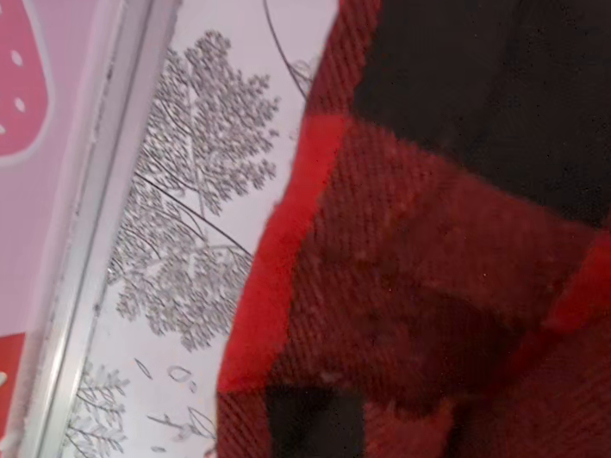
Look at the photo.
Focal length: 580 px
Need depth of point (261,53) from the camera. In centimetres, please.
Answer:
About 16.6 cm
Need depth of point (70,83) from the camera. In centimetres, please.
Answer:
About 23.9 cm
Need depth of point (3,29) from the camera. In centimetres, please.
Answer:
About 20.4 cm
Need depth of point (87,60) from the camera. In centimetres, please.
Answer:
About 24.1 cm
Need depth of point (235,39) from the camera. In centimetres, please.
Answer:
About 16.9 cm
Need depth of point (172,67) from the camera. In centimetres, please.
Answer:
About 17.9 cm
